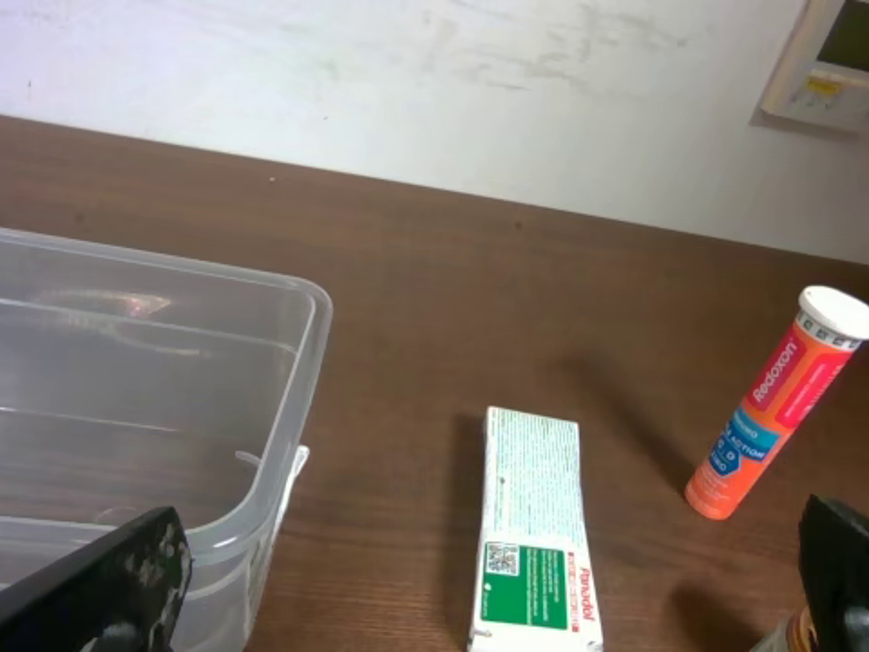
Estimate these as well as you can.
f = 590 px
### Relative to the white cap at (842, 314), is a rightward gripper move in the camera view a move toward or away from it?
Toward.

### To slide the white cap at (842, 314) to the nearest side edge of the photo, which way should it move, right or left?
Right.

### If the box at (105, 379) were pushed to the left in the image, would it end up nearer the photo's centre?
No.

